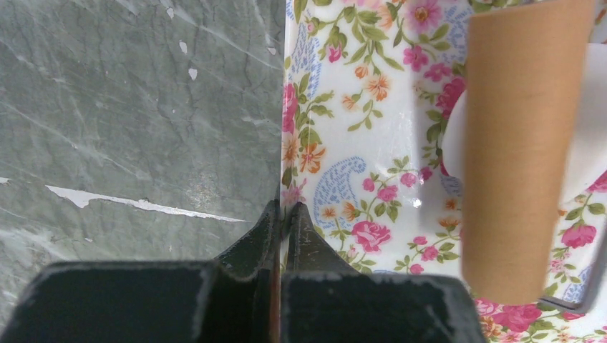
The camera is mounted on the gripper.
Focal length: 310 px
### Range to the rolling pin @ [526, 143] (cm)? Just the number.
9.3

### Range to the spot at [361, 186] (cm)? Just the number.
14.6

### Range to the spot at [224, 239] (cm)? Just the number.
16.4

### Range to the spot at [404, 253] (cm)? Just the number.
15.9

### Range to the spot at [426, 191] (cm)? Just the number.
14.5

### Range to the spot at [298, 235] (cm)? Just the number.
9.9

